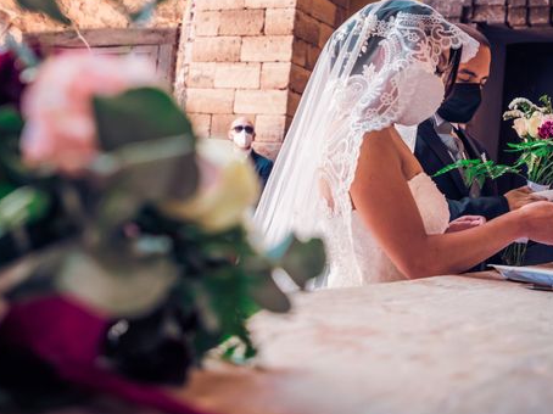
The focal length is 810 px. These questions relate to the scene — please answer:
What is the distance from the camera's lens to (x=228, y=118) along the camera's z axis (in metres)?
5.91

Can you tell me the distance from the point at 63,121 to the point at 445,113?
125 inches

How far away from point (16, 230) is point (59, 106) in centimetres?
8

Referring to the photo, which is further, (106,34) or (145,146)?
(106,34)

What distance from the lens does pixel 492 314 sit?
126 centimetres

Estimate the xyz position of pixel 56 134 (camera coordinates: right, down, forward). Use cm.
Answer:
(-12, -4, 44)

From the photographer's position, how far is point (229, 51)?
19.6ft

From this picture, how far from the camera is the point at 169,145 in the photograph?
16.7 inches

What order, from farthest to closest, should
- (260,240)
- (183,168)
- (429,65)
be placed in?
(429,65), (260,240), (183,168)

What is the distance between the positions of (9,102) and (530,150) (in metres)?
2.48

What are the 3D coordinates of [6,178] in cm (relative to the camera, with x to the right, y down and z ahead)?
(-16, -2, 49)

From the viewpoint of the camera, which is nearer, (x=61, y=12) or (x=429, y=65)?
(x=61, y=12)

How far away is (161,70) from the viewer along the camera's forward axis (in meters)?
6.87

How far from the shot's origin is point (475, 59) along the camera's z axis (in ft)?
9.66

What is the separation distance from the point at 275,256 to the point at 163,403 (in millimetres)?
147

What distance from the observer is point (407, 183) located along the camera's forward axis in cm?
218

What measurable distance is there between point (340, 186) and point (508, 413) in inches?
61.2

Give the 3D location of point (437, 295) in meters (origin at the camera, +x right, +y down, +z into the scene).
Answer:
(0.29, 0.16, 1.46)

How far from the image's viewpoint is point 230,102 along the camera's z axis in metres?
5.92

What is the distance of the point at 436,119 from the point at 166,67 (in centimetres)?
400

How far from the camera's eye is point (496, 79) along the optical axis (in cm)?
638

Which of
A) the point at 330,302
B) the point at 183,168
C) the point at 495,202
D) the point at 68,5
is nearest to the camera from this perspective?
the point at 183,168
